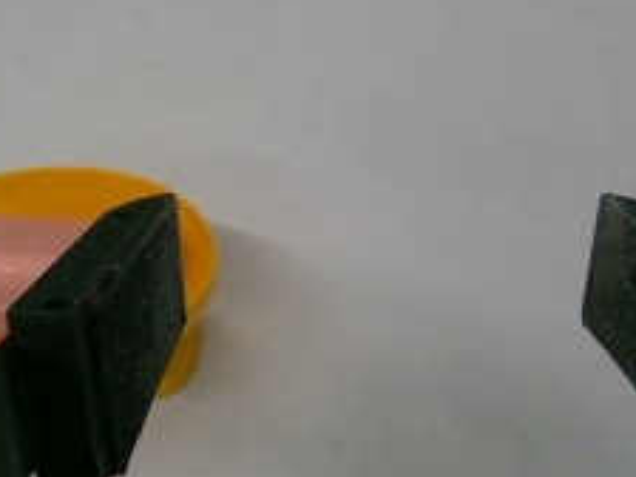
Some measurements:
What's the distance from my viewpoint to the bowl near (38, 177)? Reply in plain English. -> I'd estimate 241 mm.
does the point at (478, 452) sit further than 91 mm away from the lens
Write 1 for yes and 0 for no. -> 1
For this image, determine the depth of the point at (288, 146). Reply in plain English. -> The point at (288, 146) sits about 304 mm away.
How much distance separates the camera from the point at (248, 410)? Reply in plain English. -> Maybe 229 mm.
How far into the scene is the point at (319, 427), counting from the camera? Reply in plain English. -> 222 mm from the camera.
